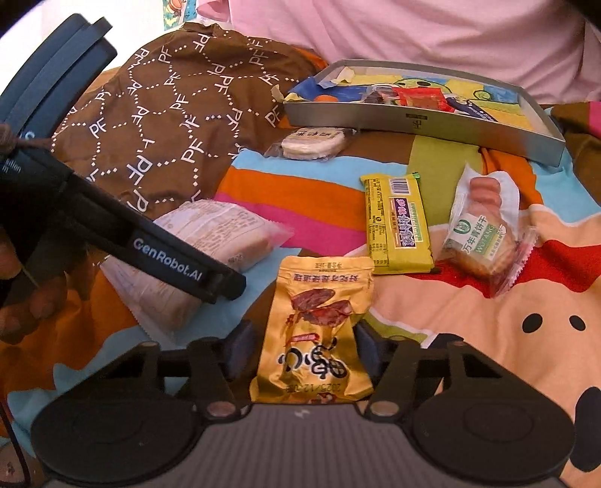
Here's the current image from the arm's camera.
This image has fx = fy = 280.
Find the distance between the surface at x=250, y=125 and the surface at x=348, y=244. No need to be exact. 23 cm.
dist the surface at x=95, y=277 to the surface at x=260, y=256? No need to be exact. 15 cm.
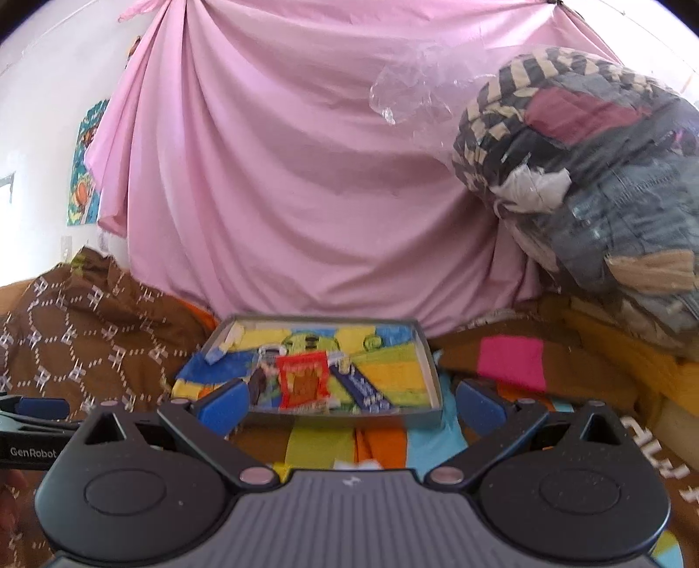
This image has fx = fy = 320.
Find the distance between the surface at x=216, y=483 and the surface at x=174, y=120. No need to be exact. 73 cm.
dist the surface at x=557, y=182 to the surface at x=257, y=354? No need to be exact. 51 cm.
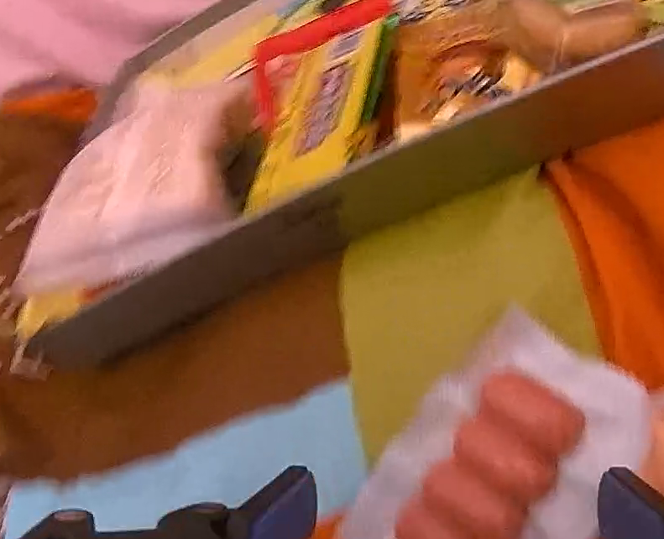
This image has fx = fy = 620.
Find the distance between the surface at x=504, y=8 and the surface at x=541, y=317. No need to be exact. 12 cm.
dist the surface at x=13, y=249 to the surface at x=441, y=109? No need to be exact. 26 cm.
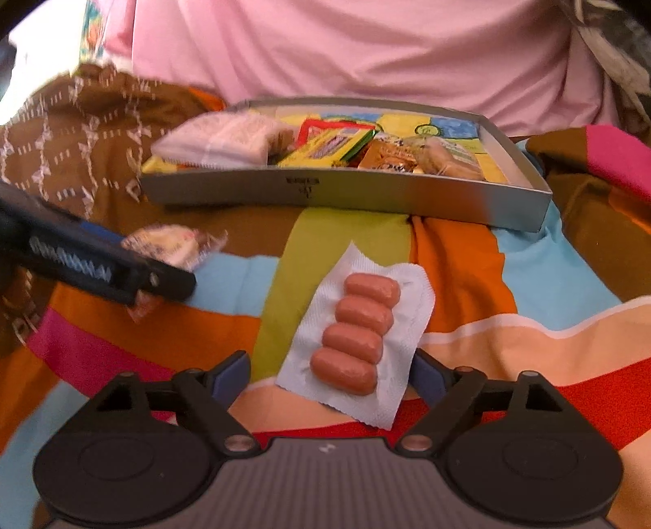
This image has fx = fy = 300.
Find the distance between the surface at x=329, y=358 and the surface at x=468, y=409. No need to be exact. 8 cm.
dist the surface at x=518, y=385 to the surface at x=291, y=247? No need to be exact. 15 cm.
